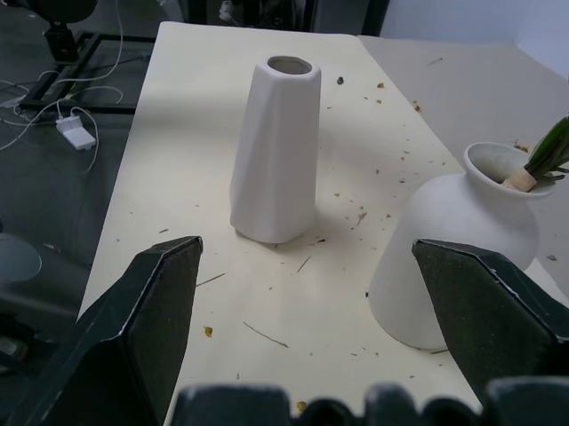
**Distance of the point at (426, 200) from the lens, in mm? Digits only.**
217

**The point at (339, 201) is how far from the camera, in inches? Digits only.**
14.3

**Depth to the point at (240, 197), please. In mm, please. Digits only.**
288

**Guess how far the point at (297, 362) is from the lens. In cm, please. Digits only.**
24.6

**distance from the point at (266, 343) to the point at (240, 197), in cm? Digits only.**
11.5

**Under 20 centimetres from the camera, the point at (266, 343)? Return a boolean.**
false

